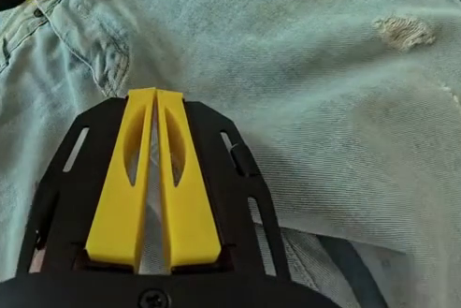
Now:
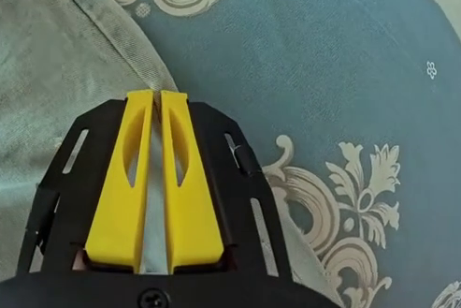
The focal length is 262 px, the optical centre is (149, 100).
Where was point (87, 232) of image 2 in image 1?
on the gripper
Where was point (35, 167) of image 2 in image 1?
[358, 62]
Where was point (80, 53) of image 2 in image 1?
out of view
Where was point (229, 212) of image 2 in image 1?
on the gripper
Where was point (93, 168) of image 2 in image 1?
on the gripper
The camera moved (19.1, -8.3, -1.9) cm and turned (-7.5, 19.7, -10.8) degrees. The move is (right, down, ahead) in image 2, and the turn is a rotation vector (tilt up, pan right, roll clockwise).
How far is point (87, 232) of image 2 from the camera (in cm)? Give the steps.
Same point in image 1: it moves with the camera, so can't triangulate
Depth by eye: about 6.3 cm
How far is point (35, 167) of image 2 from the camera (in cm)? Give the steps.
Same point in image 1: (358, 62)
Lens distortion: too large to triangulate
Depth by eye: about 20.7 cm
